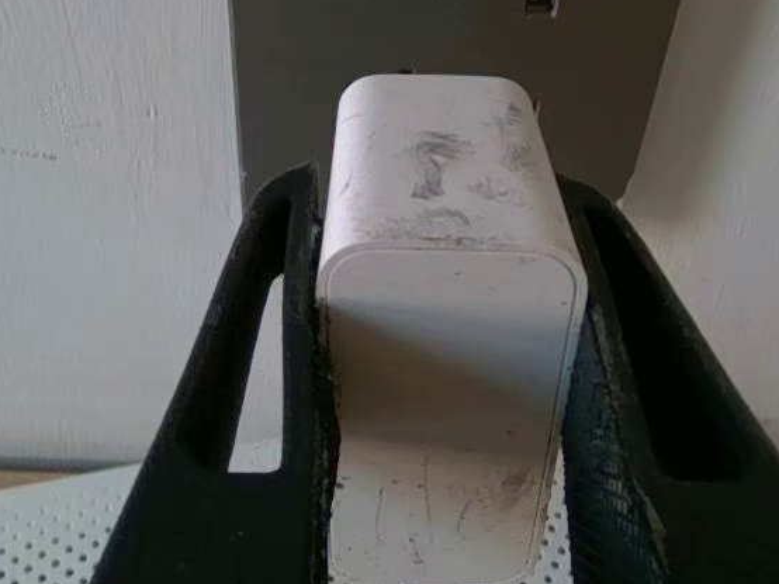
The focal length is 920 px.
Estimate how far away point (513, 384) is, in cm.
10.3
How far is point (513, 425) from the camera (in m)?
0.106
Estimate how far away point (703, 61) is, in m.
0.193
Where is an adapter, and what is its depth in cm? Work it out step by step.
Location: (443, 283)
Endpoints: (326, 332), (578, 332)
Size in pixels = 578 - 326 = 252 px
Physical size ~ 2.7 cm
Depth = focal length * physical size / size in pixels = 920 * 2.7 / 252 = 9.9 cm
